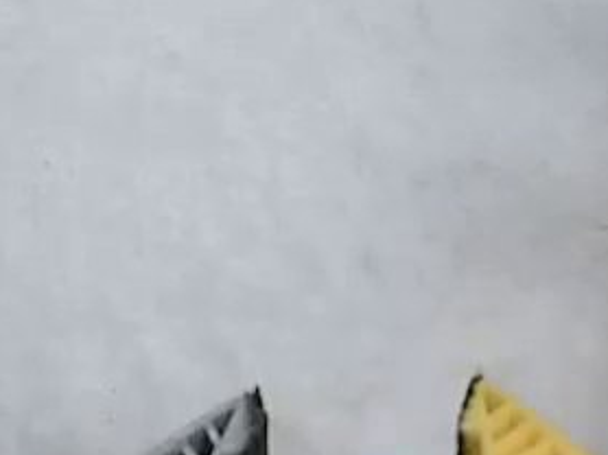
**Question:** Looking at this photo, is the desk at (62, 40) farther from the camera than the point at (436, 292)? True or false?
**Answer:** True

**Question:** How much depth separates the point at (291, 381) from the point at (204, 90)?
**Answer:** My estimate is 5.2 centimetres.

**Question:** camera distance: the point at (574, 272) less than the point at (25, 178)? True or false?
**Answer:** True

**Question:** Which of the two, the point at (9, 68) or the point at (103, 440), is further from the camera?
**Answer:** It's the point at (9, 68).

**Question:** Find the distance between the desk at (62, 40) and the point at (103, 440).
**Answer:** 12.5 centimetres or so.

